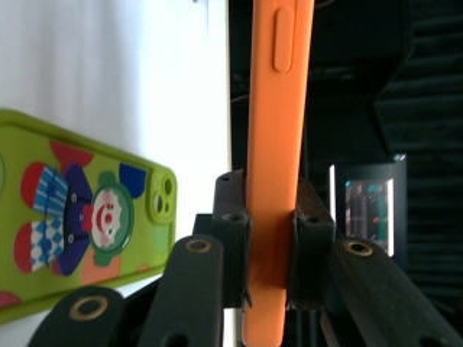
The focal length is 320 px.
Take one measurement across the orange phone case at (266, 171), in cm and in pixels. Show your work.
Real size ≈ 1.2 cm
Opposite edges: (248, 171), (297, 173)
Apparent size = √((297 − 248)² + (173 − 171)²) = 49 px
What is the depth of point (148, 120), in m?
0.22
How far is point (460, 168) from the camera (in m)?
1.71
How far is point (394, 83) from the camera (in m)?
1.74
